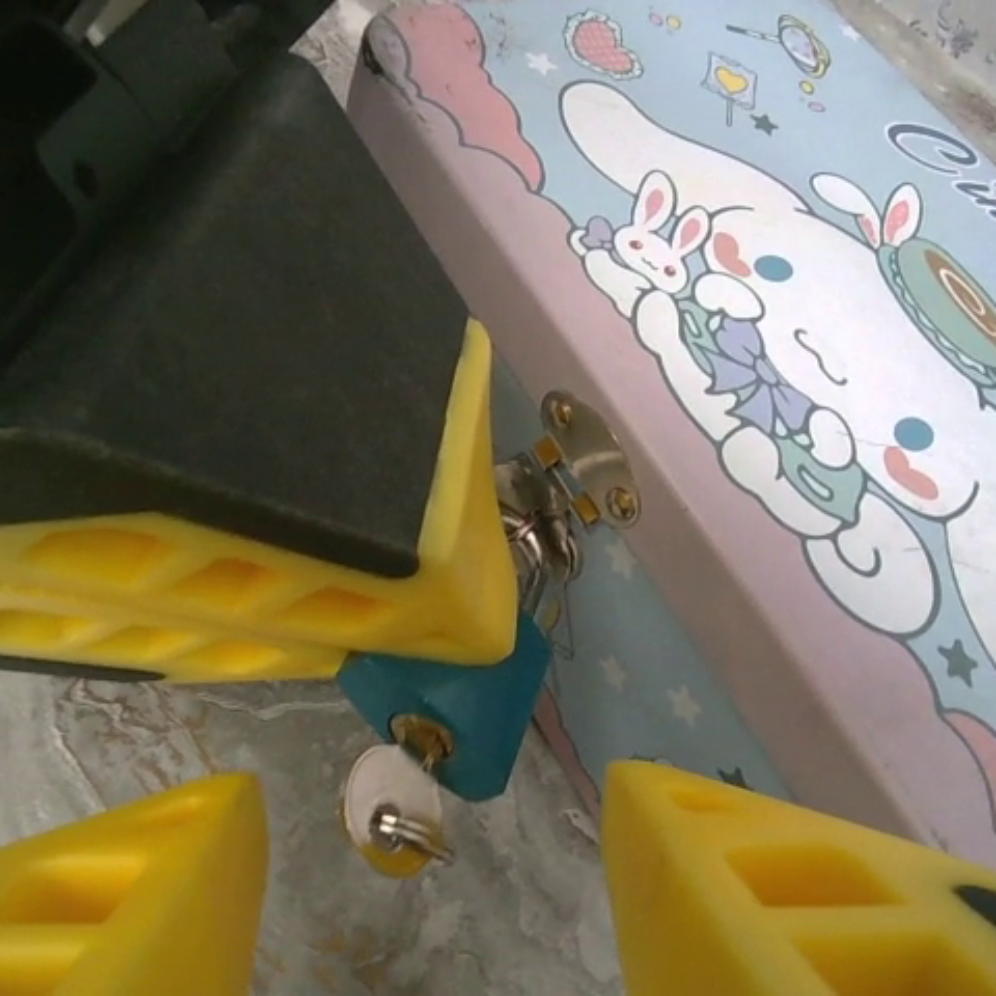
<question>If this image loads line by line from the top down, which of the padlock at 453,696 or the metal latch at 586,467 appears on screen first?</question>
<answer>The metal latch.</answer>
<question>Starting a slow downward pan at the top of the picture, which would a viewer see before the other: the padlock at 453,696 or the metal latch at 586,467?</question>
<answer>The metal latch.</answer>
